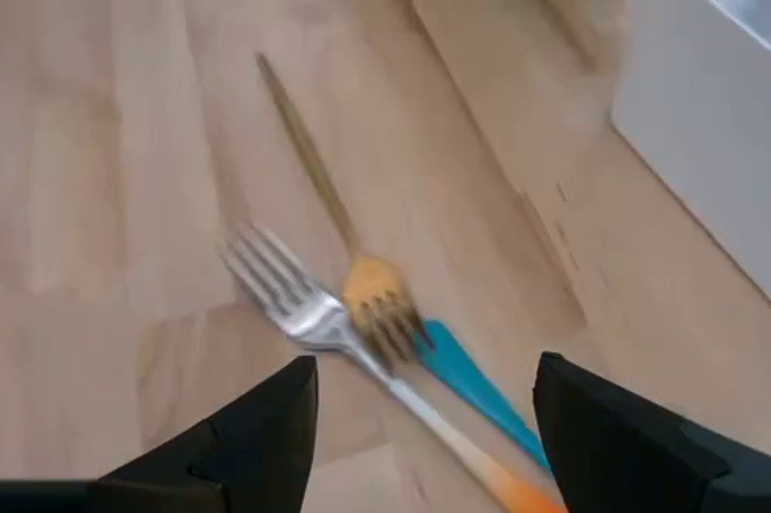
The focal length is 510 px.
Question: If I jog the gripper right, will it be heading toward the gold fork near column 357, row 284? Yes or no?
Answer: no

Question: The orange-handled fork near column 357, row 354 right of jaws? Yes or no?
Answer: no

